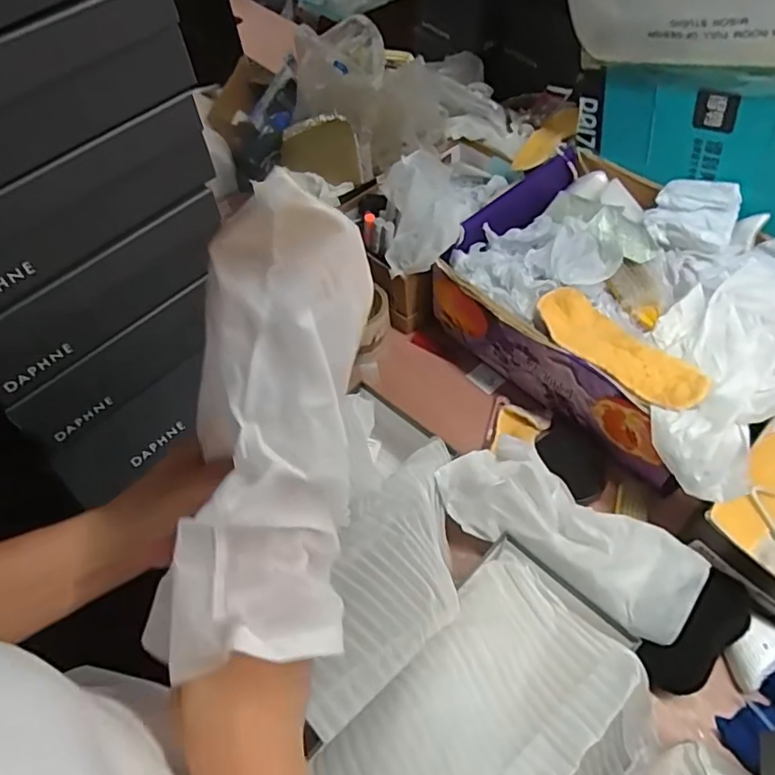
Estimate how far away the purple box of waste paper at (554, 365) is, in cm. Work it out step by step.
Edges: (558, 153), (662, 491)
Real size across the line of sight ≈ 45.9 cm
Size in pixels = √((662 − 558)² + (491 − 153)²) = 354 px
Focal length ≈ 580 px
Distance from the camera = focal length × real size ÷ size in pixels = 580 × 45.9 ÷ 354 = 75.2 cm
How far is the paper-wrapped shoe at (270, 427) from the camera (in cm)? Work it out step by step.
Edges: (287, 169), (195, 678)
Real size across the line of sight ≈ 26.7 cm
Size in pixels = √((287 − 195)² + (678 − 169)²) = 517 px
Distance from the camera = focal length × real size ÷ size in pixels = 580 × 26.7 ÷ 517 = 30.0 cm
